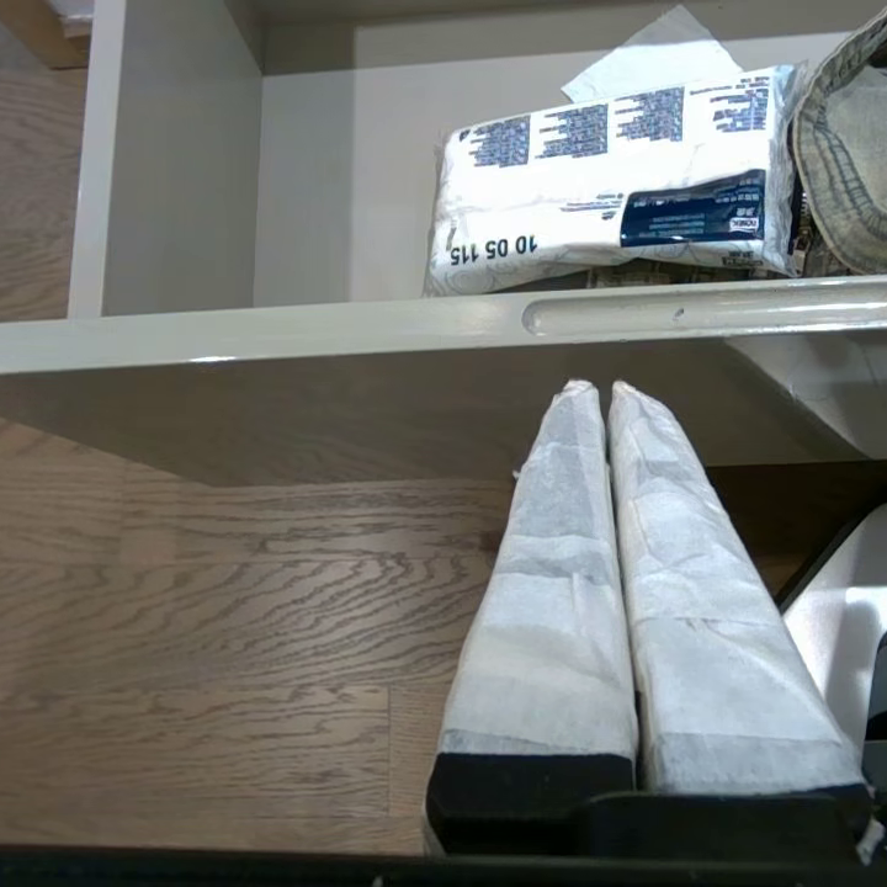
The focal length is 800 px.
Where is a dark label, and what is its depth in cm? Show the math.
Location: (704, 213)
Edges: (623, 213), (763, 204)
Span in the image = sqrt((763 - 623)^2 + (213 - 204)^2) = 140 px
True span ≈ 6.9 cm
Distance = focal length * true span / span in the image = 800 * 6.9 / 140 = 39.4 cm
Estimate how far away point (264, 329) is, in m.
0.27
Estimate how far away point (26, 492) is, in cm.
91.1
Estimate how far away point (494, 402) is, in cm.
32.0
